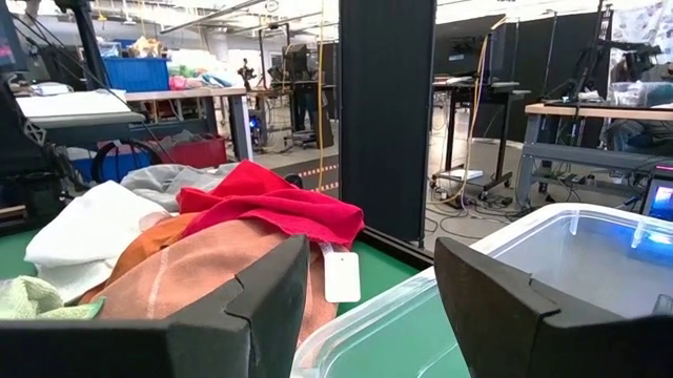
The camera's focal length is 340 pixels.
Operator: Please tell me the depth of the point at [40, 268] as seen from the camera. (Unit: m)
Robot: Roughly 0.424m
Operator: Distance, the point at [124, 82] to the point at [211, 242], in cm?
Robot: Roughly 263.2cm
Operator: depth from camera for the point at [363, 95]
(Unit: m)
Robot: Roughly 2.055m
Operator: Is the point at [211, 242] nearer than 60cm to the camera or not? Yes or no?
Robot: Yes
